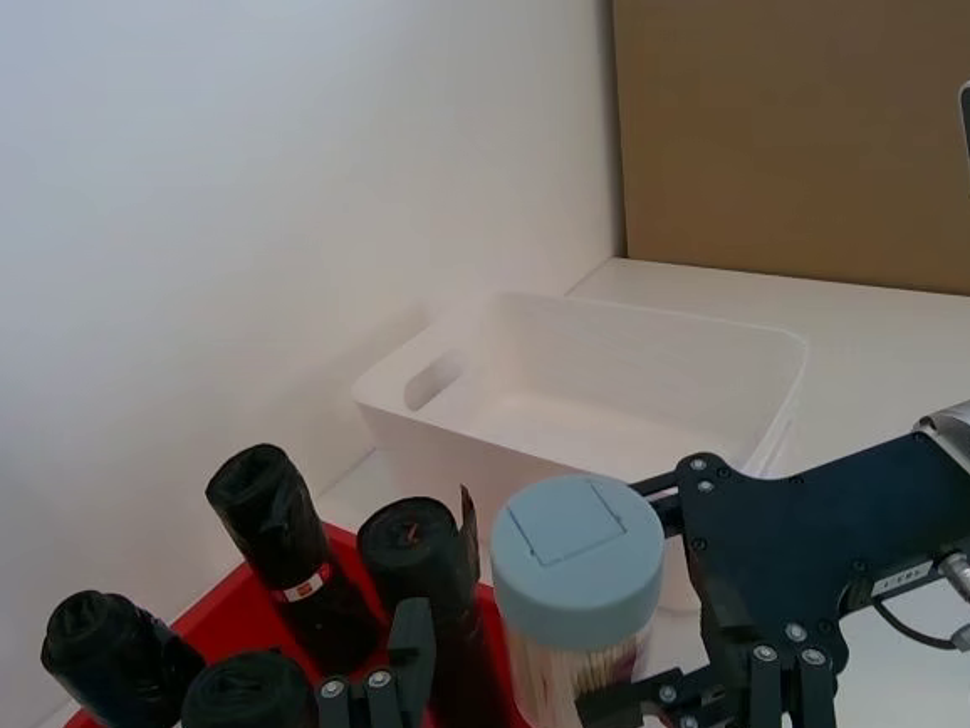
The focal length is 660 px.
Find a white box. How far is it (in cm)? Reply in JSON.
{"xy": [524, 390], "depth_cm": 63.8}
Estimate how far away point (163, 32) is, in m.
0.404
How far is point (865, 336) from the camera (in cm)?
67.4
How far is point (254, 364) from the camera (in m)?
0.499
